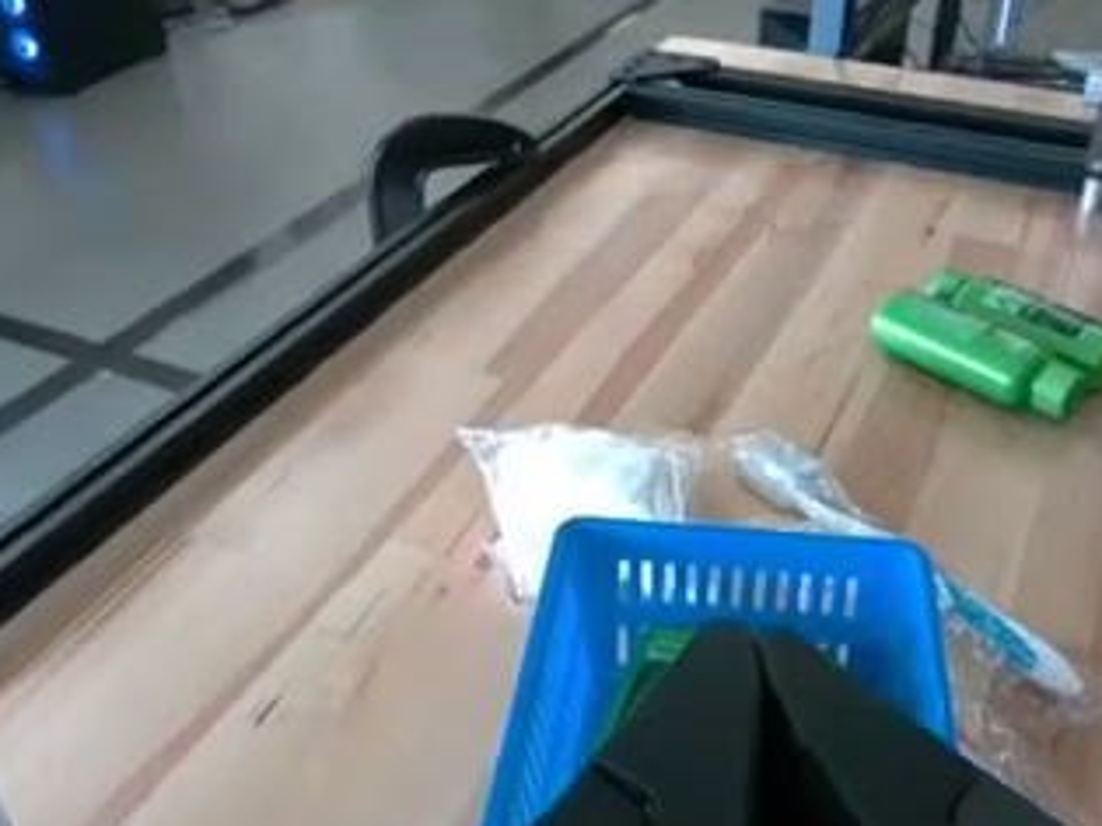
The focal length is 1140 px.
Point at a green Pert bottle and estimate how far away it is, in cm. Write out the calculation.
Position in the image: (928, 334)
Edge pixels: (879, 310), (1080, 402)
Span in pixels = √((1080 − 879)² + (402 − 310)²) = 221 px
Physical span ≈ 9.9 cm
Depth = focal length × physical span ÷ span in pixels = 1140 × 9.9 ÷ 221 = 51.1 cm
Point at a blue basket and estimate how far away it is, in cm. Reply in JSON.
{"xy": [641, 575], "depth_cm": 35.4}
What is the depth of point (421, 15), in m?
4.09
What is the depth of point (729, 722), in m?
0.08
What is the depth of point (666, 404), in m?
0.51
